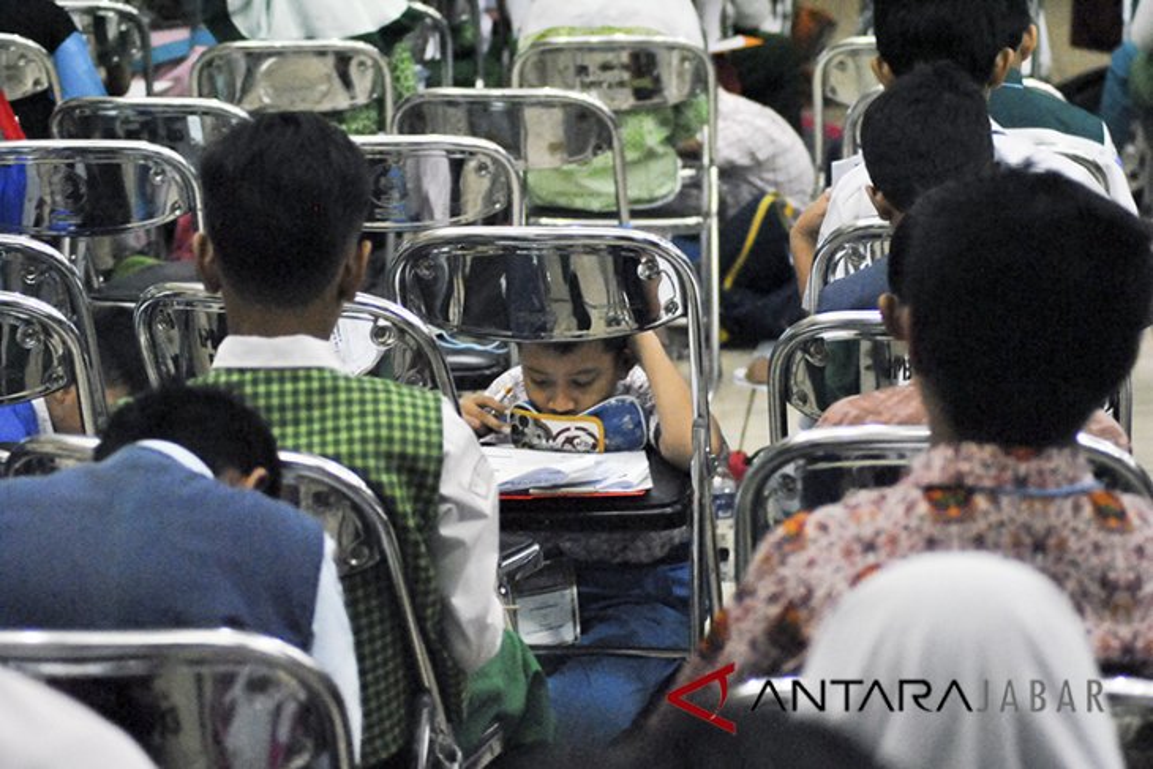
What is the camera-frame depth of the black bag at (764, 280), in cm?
891.4
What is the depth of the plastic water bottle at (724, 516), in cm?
619.5
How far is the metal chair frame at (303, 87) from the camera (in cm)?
780.9
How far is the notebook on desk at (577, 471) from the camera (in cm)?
480.5
